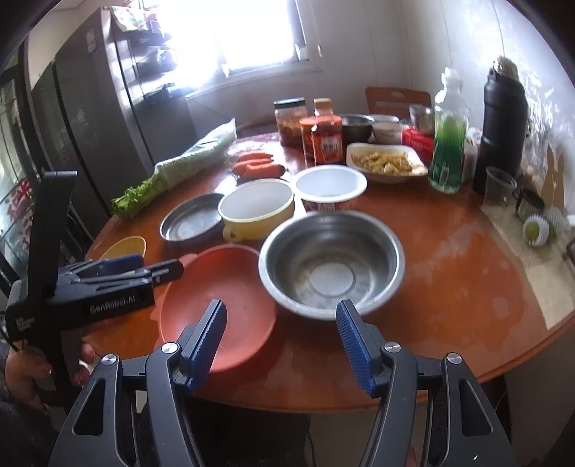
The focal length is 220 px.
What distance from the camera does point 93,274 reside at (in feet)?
0.529

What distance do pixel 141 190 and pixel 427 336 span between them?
60.0 centimetres

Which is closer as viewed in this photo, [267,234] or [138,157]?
[267,234]

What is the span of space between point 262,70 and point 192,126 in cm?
59.9

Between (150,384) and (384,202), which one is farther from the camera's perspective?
(384,202)

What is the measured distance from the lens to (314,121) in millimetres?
443

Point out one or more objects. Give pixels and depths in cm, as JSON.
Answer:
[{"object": "pink plate", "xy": [244, 299], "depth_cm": 23.7}, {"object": "steel bowl", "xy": [332, 264], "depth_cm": 25.7}]

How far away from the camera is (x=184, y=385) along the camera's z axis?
0.195 feet

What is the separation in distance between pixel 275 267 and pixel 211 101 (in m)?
1.472

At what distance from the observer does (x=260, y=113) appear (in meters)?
1.274

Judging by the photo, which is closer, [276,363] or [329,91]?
[276,363]

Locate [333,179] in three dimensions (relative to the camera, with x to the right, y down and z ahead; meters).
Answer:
(0.079, -0.106, 0.337)

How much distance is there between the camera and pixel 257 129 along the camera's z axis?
4.302ft

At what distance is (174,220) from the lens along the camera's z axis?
1.281ft

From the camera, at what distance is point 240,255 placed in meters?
0.264

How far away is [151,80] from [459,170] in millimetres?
1382

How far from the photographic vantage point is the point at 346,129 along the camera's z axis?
51.0cm

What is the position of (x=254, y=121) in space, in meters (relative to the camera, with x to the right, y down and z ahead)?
(-0.189, -0.804, 1.265)
